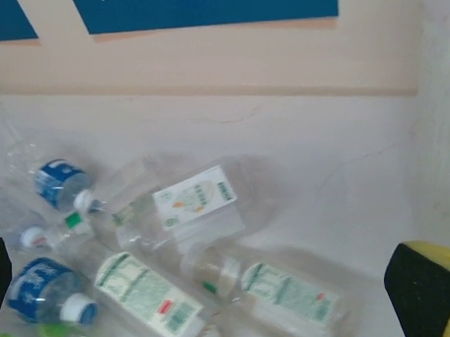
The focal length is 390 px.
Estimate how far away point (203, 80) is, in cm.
65.8
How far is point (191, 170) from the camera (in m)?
0.54
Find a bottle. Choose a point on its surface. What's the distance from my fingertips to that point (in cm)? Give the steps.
Where the fingertips would meet: pixel (198, 257), depth ≈ 9.4 cm
Bottle: pixel (280, 299), depth ≈ 32.4 cm
Forward = object depth - fingertip depth = 32.4 - 9.4 = 23.0 cm
Right of the fingertips ≈ 7.3 cm
Down from the fingertips ≈ 11.8 cm
Distance = sqrt(forward^2 + right^2 + down^2) = sqrt(23.0^2 + 7.3^2 + 11.8^2) = 26.9 cm
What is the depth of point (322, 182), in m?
0.47
